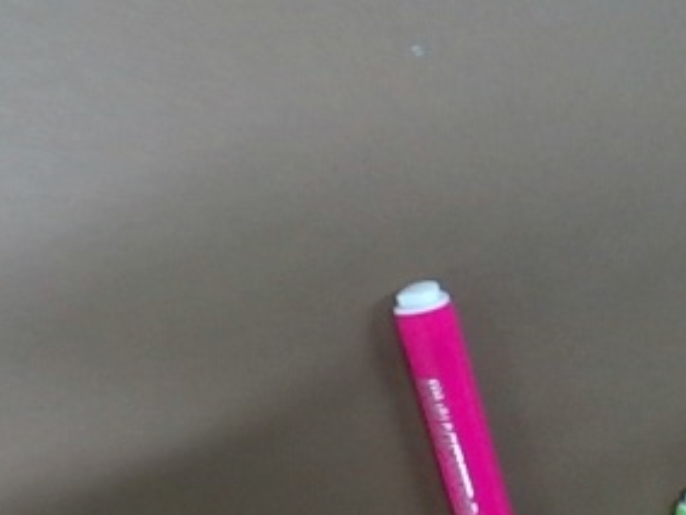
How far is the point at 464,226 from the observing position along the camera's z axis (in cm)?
27.0

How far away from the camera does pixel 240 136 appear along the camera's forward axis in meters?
0.25

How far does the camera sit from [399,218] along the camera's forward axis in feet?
0.86

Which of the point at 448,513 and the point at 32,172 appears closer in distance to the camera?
the point at 32,172

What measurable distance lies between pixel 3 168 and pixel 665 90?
0.611ft

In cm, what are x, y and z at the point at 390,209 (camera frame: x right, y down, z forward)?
(1.2, -1.3, 26.3)

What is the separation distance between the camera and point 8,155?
0.23 metres

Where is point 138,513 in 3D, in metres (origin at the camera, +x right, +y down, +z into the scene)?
(-0.055, 0.070, 0.247)

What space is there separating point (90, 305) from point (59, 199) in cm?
2.9

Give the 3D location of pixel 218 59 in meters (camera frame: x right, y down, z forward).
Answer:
(-0.033, -0.052, 0.246)

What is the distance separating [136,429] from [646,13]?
0.18 metres

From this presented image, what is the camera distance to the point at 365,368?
0.26 m

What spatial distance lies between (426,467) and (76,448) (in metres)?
0.10

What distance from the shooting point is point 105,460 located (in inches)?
9.57

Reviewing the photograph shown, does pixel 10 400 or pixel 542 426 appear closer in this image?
pixel 10 400

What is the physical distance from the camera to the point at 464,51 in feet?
0.87

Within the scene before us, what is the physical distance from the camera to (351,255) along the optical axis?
0.854ft

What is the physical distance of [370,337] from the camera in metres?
0.26

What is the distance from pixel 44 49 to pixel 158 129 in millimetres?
35

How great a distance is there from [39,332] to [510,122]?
0.464ft
